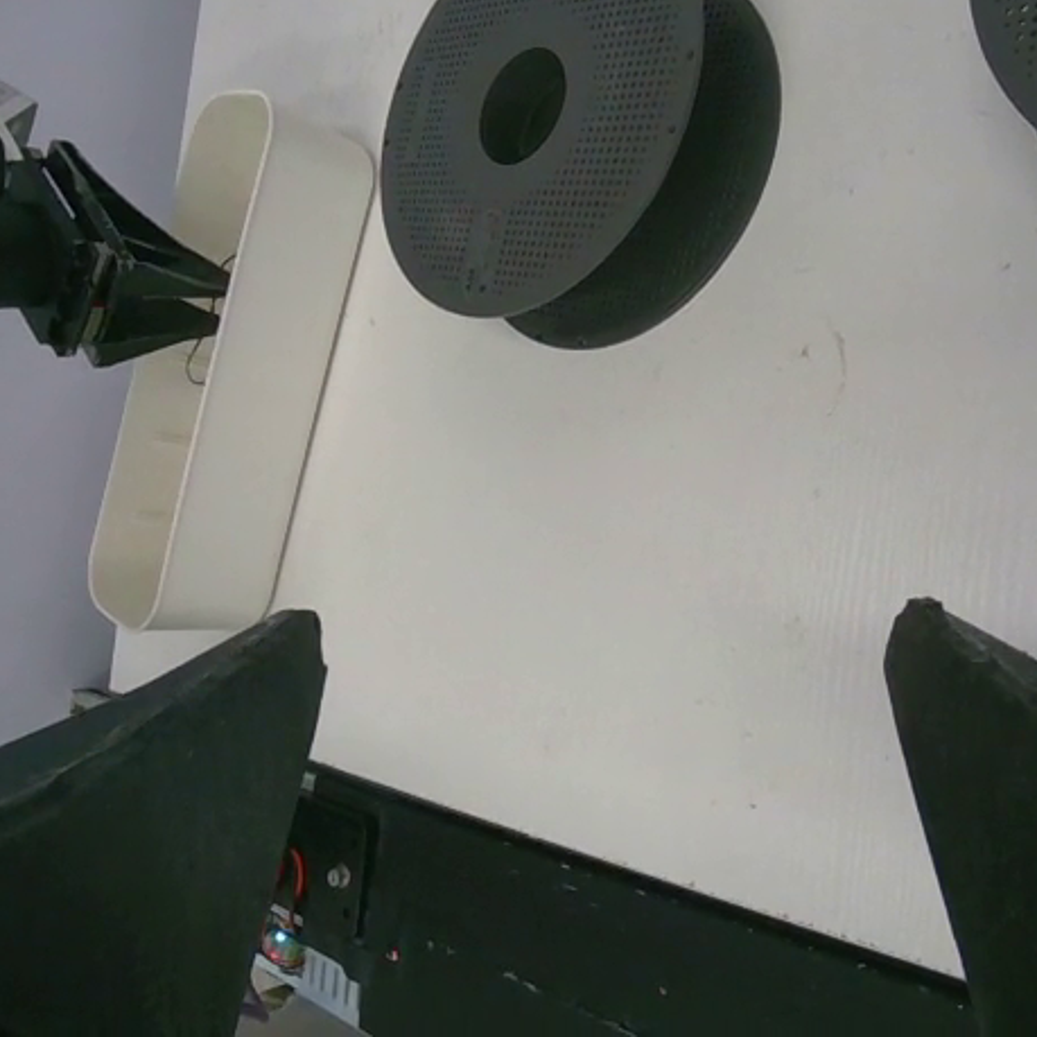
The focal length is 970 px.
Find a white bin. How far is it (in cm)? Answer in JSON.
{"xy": [274, 177], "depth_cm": 56.8}
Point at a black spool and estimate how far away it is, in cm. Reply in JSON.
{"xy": [586, 105], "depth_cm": 42.0}
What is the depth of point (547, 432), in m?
0.504
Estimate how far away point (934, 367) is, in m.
0.379
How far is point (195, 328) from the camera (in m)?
0.588
